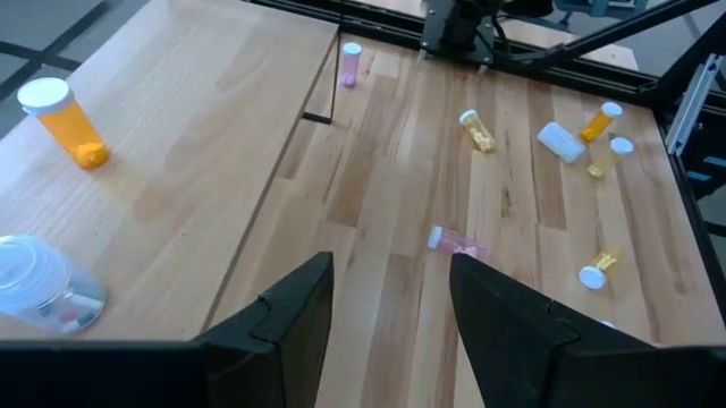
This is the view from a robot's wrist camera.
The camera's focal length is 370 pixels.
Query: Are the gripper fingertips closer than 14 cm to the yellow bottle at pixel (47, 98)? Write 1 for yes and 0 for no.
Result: 0
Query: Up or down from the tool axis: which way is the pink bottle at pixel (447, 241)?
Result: down
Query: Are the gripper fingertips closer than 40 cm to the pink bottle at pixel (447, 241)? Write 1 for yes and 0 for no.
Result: 1
